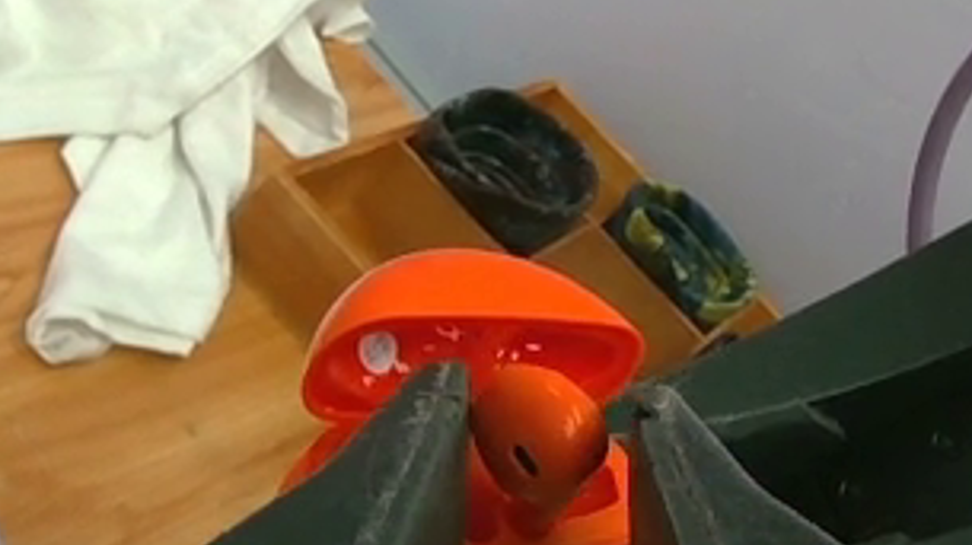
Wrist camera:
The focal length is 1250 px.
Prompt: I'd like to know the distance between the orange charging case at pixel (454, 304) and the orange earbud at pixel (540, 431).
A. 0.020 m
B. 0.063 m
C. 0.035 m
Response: A

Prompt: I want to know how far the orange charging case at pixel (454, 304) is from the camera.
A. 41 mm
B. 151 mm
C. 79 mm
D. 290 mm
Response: B

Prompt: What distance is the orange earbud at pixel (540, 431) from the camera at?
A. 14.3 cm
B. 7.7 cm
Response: A

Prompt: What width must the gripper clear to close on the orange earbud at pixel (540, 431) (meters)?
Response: 0.016 m

